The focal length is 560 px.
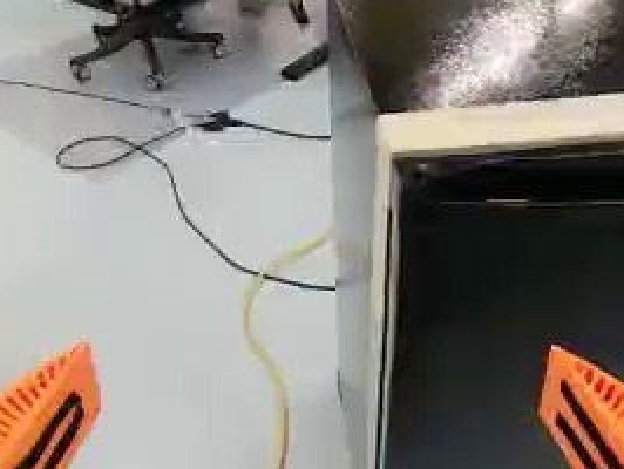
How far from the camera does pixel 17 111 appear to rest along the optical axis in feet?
7.151

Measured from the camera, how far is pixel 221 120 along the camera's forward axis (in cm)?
202.2

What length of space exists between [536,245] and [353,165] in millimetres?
232

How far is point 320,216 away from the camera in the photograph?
1.576 meters

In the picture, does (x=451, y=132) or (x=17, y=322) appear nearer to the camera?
(x=451, y=132)

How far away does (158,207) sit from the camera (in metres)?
1.642

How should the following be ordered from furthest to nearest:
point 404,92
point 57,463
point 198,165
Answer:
1. point 198,165
2. point 404,92
3. point 57,463

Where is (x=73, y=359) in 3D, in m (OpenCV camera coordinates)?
(-0.072, 0.038, 0.169)

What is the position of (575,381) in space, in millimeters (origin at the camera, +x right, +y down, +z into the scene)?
(74, 42, 157)

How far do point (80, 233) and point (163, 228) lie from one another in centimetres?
22.9

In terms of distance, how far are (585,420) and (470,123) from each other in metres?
0.264

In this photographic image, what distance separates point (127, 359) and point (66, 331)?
0.188m

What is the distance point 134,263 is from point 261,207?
0.383 m

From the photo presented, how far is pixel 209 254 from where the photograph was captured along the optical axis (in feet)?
4.841

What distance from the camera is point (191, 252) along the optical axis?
1487 millimetres

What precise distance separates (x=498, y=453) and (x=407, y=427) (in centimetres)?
11.2

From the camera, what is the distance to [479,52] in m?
0.462

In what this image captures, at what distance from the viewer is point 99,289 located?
139.5 cm

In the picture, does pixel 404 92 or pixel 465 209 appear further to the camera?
pixel 404 92

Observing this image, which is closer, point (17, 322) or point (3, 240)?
point (17, 322)

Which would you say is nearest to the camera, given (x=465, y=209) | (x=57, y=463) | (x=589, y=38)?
(x=57, y=463)

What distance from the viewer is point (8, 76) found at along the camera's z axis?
2.427 m

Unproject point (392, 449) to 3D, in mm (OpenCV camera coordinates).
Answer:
(76, 203, 525)
